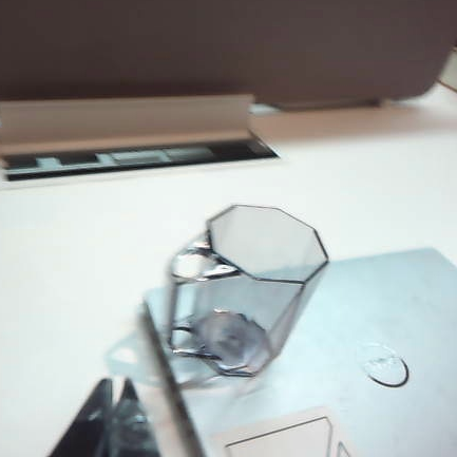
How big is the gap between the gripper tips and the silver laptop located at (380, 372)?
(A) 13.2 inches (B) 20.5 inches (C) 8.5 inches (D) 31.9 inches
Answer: A
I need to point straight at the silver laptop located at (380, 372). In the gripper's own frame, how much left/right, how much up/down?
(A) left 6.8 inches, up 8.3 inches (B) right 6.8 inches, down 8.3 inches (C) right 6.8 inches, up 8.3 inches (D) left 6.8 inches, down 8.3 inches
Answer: B
